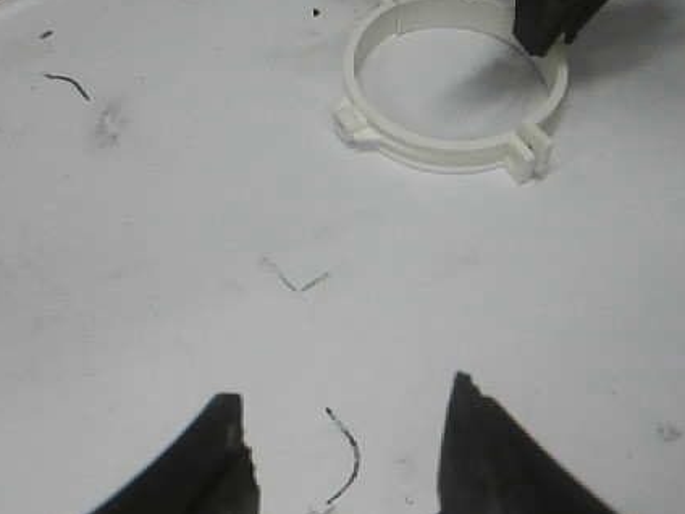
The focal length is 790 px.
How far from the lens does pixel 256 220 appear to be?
1.339 ft

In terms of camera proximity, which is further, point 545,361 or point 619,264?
point 619,264

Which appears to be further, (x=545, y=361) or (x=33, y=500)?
(x=545, y=361)

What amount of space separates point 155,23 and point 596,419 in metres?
0.339

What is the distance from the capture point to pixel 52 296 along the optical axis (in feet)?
1.268

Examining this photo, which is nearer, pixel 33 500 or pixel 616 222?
pixel 33 500

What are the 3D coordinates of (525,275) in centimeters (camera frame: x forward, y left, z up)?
(38.8, -9.0, -0.9)

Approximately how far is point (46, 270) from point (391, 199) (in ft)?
0.580

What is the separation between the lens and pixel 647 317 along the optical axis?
37.5cm

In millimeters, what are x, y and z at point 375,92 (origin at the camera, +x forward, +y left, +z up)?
(454, -19, 94)

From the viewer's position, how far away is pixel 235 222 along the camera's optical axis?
0.408m

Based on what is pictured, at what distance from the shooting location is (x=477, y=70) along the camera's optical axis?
462mm

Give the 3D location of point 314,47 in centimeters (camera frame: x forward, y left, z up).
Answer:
(47.4, 1.7, 12.4)

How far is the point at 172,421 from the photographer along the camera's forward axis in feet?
1.155

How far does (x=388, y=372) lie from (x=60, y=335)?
0.155 metres

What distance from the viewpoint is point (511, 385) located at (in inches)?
14.08

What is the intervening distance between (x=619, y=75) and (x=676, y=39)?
4.8cm

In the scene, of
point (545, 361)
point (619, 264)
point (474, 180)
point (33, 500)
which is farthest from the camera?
point (474, 180)

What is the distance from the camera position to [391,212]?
41.0 centimetres

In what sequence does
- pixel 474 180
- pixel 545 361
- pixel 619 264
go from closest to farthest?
pixel 545 361
pixel 619 264
pixel 474 180

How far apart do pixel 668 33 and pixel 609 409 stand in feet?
0.821

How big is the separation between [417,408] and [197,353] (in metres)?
0.105

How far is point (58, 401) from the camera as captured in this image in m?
0.357
